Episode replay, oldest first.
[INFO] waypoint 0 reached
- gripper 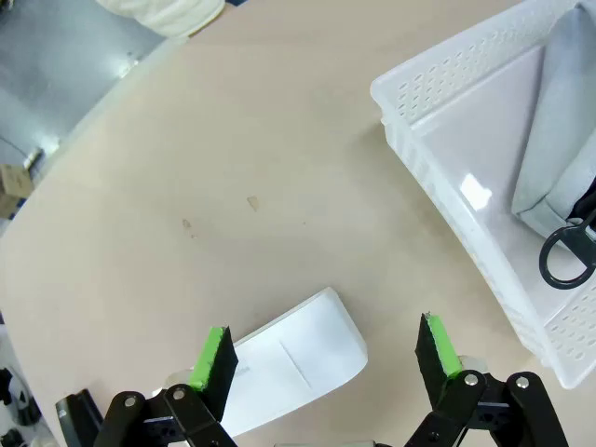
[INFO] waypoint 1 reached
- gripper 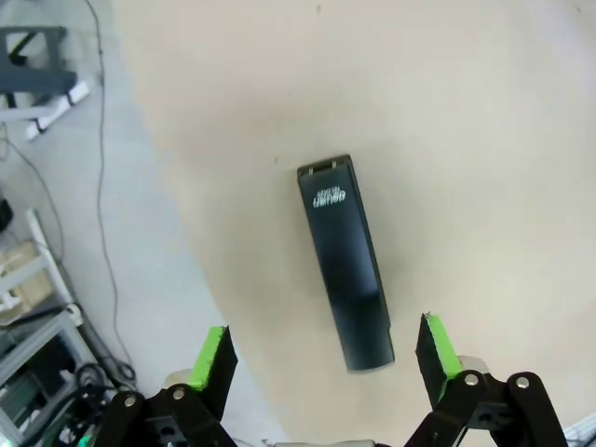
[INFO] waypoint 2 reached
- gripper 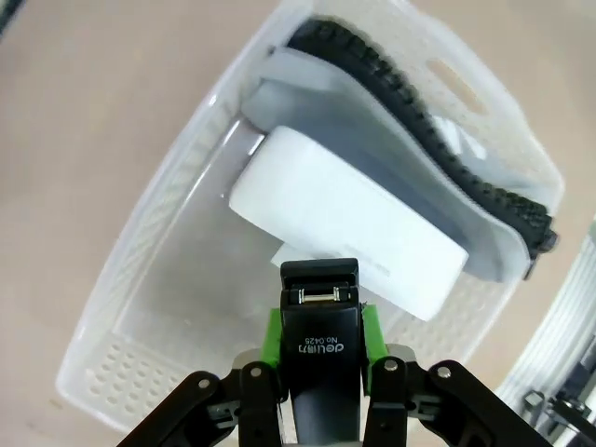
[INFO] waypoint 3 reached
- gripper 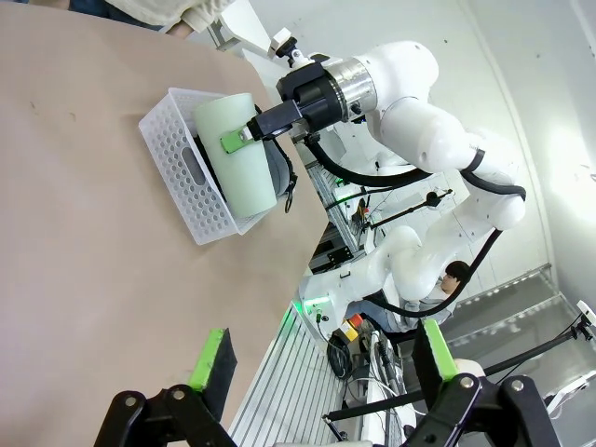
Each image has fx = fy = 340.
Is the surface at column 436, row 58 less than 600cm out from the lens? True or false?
True.
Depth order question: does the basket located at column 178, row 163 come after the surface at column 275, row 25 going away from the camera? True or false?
False.
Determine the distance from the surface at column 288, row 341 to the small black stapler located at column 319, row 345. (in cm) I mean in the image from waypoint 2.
1.1
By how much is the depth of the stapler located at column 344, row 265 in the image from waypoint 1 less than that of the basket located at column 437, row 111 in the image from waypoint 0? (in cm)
6.9
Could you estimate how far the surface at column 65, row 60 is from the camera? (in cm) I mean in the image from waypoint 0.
132.5
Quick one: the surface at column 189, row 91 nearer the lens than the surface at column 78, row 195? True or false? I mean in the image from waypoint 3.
False.
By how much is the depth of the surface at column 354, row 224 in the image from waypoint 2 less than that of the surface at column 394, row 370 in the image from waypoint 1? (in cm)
8.0
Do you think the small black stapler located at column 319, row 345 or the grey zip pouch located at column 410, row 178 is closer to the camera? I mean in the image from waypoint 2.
small black stapler
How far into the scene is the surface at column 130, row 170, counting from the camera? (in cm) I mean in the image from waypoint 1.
119.3
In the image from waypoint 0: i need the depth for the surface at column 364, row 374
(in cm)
22.8
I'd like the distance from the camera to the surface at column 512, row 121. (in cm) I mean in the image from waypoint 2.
17.1
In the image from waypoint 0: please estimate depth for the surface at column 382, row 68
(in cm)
25.4
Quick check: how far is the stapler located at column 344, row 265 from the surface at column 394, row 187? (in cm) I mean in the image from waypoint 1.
6.4
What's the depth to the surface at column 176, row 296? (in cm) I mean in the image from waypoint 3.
37.9
